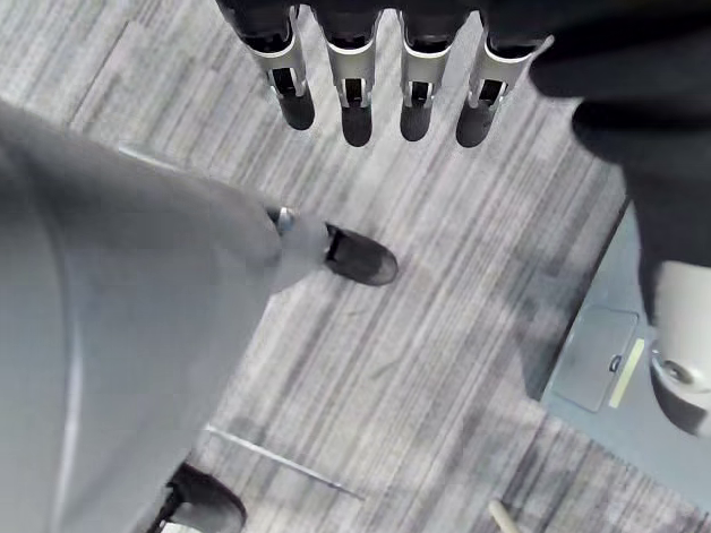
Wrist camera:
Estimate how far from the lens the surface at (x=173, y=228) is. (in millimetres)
approx. 109 millimetres
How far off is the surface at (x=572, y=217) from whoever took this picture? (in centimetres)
approx. 59.0 centimetres
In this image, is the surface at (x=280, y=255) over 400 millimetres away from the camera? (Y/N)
N
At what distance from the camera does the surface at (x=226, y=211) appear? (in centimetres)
approx. 14.8 centimetres
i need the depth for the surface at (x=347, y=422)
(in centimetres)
approx. 54.7 centimetres
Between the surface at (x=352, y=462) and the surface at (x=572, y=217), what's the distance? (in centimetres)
approx. 55.7 centimetres
